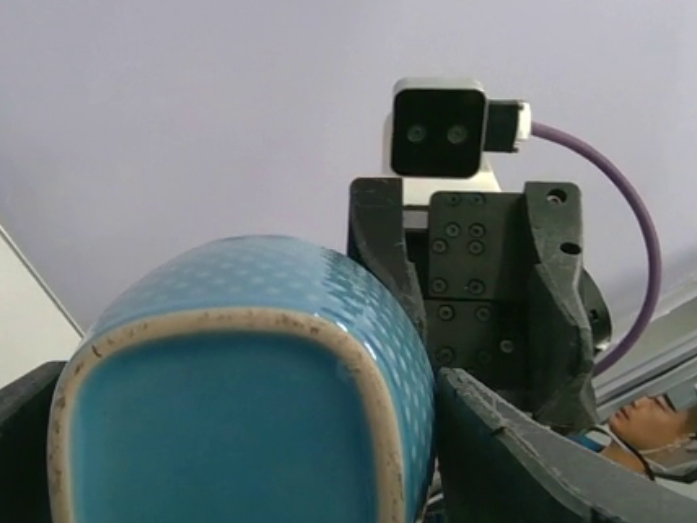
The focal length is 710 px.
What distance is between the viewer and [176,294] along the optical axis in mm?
101

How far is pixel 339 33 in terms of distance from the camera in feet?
2.485

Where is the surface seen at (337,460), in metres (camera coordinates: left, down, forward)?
(0.002, 0.027, 0.095)

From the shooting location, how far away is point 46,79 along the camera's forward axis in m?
0.746

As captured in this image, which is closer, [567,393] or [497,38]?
[567,393]

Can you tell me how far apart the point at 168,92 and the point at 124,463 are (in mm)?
717

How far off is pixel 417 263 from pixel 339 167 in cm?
49.9

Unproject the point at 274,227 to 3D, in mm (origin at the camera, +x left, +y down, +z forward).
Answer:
(86, -39, 809)

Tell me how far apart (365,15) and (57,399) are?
28.33 inches

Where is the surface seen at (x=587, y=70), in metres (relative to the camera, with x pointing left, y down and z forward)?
(-0.266, -0.214, 0.833)

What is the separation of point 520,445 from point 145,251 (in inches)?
29.71

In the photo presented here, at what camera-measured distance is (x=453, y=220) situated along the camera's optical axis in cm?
31.0

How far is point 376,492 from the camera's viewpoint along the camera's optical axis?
96mm

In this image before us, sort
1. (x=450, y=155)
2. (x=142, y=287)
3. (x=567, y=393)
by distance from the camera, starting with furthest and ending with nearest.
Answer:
(x=450, y=155), (x=567, y=393), (x=142, y=287)

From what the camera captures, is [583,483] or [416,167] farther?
[416,167]

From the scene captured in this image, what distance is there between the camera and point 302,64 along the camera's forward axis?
762 mm

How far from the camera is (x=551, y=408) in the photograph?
0.243m

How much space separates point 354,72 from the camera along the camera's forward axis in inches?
30.25

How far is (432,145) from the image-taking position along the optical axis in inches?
13.12

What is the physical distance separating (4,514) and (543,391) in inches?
7.52

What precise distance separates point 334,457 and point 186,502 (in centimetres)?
2.1

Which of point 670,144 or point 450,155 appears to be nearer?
point 450,155

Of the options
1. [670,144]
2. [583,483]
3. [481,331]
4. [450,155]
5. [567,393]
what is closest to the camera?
[583,483]
